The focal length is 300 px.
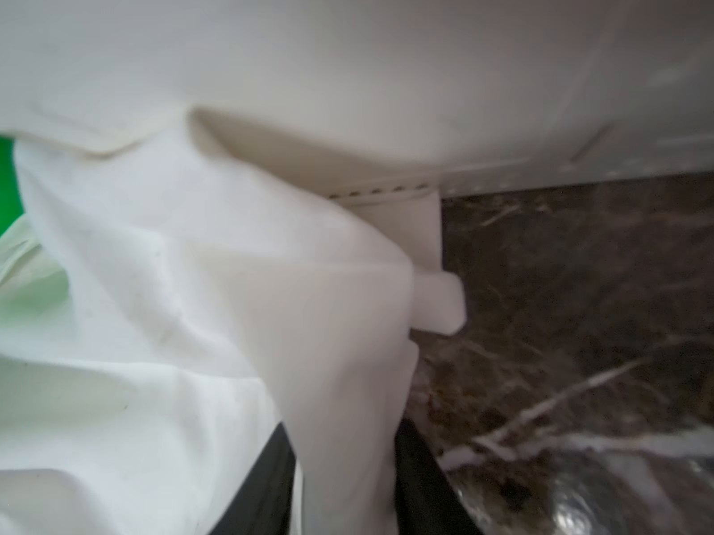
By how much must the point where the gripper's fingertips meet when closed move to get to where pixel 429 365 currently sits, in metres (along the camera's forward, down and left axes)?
(0.003, -0.021, -0.028)

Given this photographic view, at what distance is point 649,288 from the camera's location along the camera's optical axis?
0.080 meters

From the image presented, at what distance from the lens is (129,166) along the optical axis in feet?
0.196

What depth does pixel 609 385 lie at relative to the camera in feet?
0.273

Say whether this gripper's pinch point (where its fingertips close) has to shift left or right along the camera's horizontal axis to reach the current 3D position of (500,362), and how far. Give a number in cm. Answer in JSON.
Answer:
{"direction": "right", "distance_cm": 4.7}

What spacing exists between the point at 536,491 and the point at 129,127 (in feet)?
0.429

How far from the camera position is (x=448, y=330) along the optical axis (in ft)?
0.309

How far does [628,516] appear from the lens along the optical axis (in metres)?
0.083

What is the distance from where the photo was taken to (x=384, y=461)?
8.0cm

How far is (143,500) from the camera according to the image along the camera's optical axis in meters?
0.106

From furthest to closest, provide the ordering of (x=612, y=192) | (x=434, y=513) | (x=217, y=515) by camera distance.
1. (x=217, y=515)
2. (x=612, y=192)
3. (x=434, y=513)

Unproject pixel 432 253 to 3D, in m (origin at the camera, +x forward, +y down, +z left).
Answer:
(0.095, -0.004, -0.023)

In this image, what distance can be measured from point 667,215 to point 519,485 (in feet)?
0.257

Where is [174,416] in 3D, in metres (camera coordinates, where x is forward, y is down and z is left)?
(0.102, 0.049, 0.065)

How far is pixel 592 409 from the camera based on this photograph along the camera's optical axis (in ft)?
0.277

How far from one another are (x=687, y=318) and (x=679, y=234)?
0.063 feet

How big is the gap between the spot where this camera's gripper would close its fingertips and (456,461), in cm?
3.6

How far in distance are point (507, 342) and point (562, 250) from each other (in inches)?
1.11

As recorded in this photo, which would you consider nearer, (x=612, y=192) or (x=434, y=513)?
(x=434, y=513)

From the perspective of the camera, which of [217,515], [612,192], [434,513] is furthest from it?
[217,515]

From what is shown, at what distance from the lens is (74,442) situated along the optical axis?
105 mm

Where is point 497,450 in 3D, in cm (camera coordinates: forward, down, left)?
(9.2, 5.1, -4.2)

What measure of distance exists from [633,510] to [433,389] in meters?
0.055

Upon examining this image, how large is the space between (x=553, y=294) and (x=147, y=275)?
0.366 ft

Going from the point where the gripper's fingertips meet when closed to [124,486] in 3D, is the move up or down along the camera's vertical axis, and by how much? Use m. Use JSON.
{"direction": "down", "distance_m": 0.025}

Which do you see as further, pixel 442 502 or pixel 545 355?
pixel 545 355

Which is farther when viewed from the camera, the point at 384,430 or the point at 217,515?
the point at 217,515
